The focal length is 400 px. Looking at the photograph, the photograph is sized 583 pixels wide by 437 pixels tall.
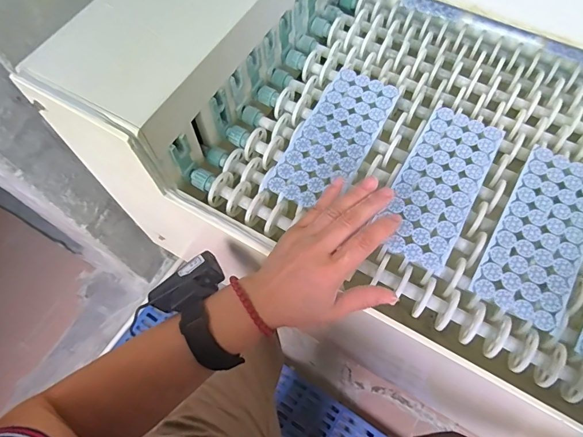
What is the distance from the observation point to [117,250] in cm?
106.1

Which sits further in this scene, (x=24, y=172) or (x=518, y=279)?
(x=24, y=172)

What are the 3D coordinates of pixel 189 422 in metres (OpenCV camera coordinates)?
(-0.129, 0.257, 0.506)

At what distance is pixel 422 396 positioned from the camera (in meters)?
1.13

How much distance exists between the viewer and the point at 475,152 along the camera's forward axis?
43.1cm

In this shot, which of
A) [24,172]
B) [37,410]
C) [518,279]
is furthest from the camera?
[24,172]

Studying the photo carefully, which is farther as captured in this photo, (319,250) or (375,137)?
(375,137)

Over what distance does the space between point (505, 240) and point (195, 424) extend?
1.377 ft

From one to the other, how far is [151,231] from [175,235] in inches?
1.55

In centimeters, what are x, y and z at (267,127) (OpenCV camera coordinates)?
(-2.9, -10.9, 48.4)

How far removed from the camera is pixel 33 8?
0.59 m

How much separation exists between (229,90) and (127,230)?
0.73 meters

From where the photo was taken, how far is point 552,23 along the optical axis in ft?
1.56

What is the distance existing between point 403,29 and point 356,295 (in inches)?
15.44

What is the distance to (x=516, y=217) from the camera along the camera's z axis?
1.304 feet

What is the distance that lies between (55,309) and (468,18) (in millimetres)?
1390

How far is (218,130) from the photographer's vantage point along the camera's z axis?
18.06 inches

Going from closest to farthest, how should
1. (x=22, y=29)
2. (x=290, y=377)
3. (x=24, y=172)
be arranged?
(x=22, y=29), (x=24, y=172), (x=290, y=377)

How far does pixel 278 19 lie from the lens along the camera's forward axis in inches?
18.38

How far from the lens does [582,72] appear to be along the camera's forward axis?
49.4cm

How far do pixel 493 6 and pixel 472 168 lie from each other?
234 millimetres

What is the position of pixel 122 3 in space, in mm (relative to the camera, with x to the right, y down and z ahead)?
(-177, -225, 419)

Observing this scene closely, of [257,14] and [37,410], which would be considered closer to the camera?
[37,410]
